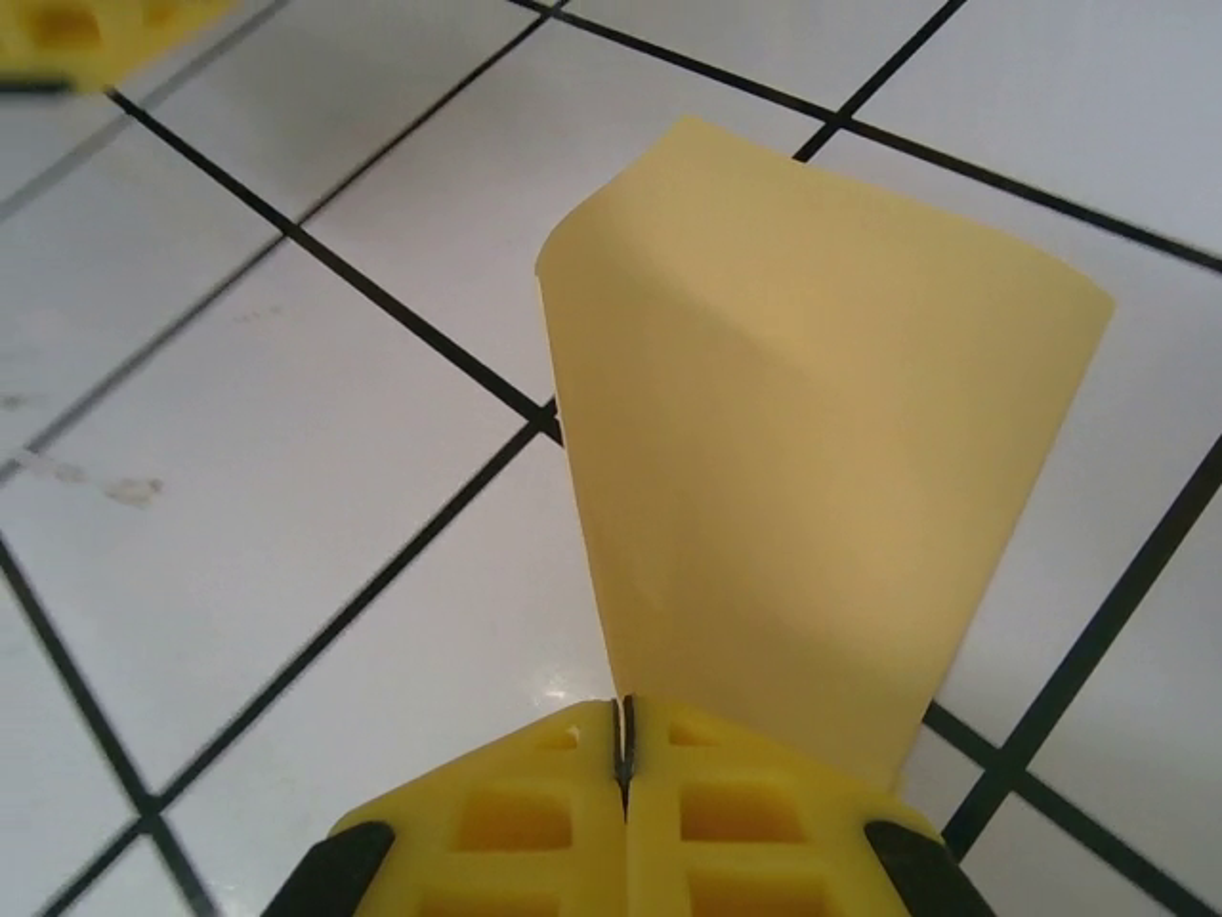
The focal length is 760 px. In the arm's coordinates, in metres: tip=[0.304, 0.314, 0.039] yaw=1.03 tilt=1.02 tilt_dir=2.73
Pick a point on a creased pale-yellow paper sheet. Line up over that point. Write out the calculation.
Creased pale-yellow paper sheet: at (821, 371)
Going straight down, the gripper lands at: (663, 781)
Offset right in the image: about 0.034 m
Offset up in the image: about 0.069 m
Image right, in the arm's axes = (cos(yaw), sin(yaw)) = (cos(1.03), sin(1.03)) = (0.515, 0.857)
Image up, in the arm's axes = (-sin(yaw), cos(yaw)) = (-0.857, 0.515)
Move = offset right * image right + offset up * image up = 0.034 * (0.515, 0.857) + 0.069 * (-0.857, 0.515) = (-0.042, 0.065) m
New position = tip + move = (0.304, 0.314) + (-0.042, 0.065) = (0.262, 0.379) m
Length of the move = sqrt((-0.042)^2 + 0.065^2) = 0.077 m
Already lined up (within 0.02 m)? 0.077 >= 0.02, so no
